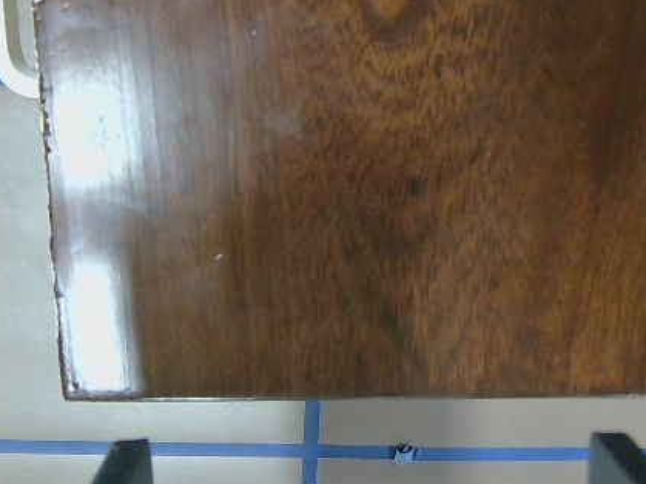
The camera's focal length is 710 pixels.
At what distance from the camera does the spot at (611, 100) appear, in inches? 9
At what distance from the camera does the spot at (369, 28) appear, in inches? 8
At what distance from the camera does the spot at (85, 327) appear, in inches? 9
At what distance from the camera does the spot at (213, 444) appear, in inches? 19
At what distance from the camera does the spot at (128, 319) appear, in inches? 9
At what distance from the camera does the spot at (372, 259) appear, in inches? 9
